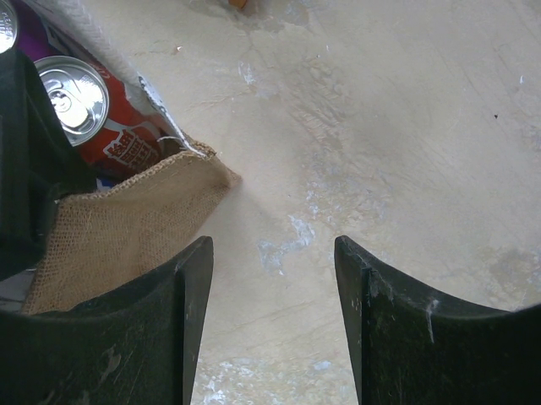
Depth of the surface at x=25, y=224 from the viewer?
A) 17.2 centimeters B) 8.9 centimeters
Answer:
B
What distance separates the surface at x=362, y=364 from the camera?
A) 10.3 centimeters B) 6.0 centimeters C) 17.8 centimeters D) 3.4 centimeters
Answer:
A
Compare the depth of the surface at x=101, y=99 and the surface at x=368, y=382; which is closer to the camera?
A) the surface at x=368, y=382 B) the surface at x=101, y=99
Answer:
A
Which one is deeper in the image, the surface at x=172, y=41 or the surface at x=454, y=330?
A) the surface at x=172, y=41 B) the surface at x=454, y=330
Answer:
A
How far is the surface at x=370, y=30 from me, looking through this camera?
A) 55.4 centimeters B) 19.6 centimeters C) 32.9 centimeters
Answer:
C
